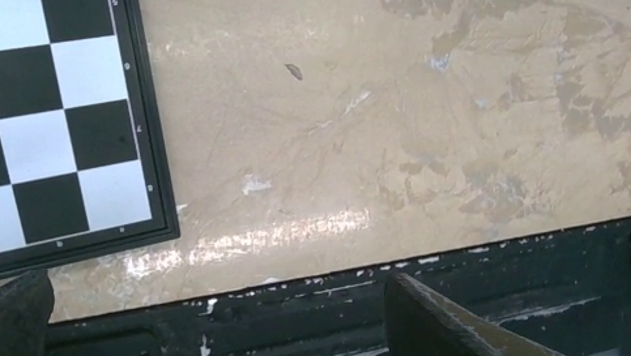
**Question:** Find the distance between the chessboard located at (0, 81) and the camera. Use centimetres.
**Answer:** 27.7

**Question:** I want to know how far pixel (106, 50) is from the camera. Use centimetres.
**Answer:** 29.8

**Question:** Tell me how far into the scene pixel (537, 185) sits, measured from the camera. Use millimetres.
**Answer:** 466

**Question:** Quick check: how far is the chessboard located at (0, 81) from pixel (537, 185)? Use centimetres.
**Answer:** 39.2

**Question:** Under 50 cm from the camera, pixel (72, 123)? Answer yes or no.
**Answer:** yes

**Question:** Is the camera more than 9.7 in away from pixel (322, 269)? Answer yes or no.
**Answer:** yes

